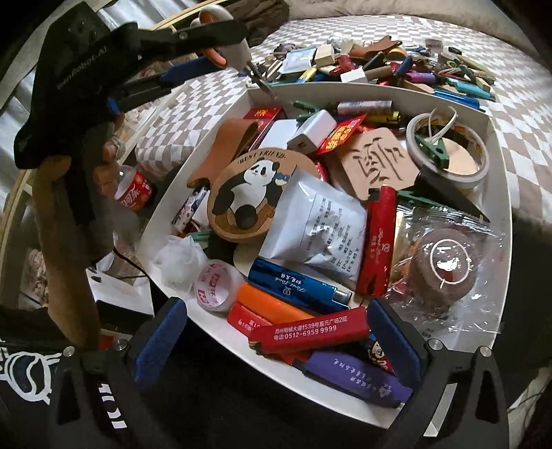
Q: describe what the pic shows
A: A wrist camera view of a white bin full of mixed small items on a bed, with more small items piled behind it and another black gripper reaching in at the upper left.
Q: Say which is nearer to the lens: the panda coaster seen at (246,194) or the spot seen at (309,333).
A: the spot seen at (309,333)
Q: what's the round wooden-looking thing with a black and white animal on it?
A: a round panda plaque or coaster
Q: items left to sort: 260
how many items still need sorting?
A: 260 items
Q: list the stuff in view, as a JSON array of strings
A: ["white bin", "round panda item", "roll of tape", "clear plastic bag with a round brown item", "red handled items", "blue handled item", "purple handled item", "pile of small items", "red can", "checkered sheet", "black gripper"]
